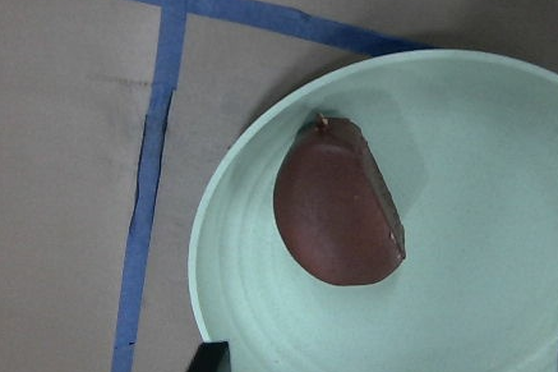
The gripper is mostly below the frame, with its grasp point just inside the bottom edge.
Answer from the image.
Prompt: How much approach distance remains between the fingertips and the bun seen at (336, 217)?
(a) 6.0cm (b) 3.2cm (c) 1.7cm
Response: (a) 6.0cm

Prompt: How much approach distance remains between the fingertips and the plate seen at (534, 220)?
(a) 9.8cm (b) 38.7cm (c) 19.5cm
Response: (a) 9.8cm

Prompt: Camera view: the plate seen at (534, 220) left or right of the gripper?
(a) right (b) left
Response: (a) right

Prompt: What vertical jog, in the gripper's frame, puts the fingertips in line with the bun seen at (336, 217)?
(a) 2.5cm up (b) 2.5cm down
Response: (a) 2.5cm up

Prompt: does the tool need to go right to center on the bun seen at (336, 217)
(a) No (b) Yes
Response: (a) No

